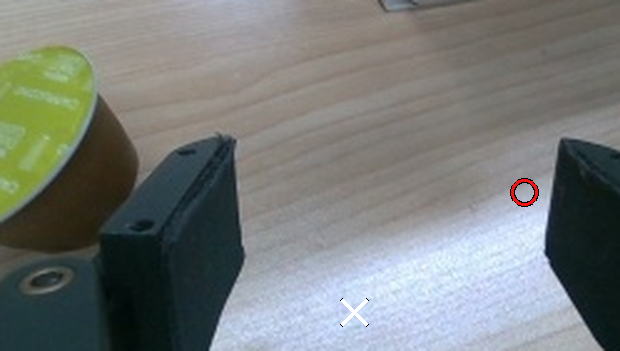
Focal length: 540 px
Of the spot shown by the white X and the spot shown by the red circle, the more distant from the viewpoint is the spot shown by the red circle.
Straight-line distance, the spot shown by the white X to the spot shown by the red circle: 2.7 inches.
